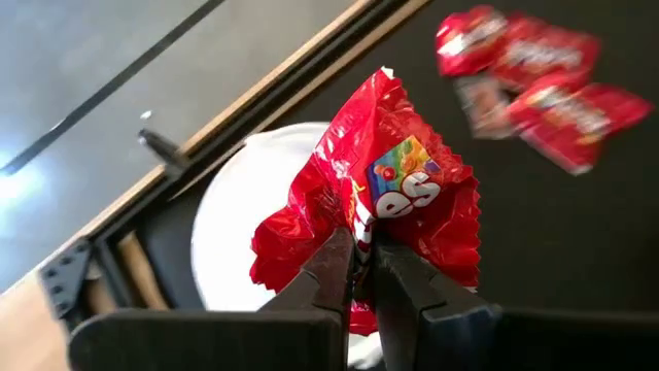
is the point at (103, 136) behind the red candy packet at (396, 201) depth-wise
Yes
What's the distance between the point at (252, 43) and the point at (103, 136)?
The distance separating the point at (252, 43) and the point at (103, 136) is roughly 855 mm.
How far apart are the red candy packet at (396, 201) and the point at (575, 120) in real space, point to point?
Taking depth into account, the red candy packet at (396, 201) and the point at (575, 120) are 287 mm apart.
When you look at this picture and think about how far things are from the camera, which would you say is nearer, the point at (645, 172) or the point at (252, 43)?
Of the point at (645, 172) and the point at (252, 43), the one in front from the camera's view is the point at (645, 172).
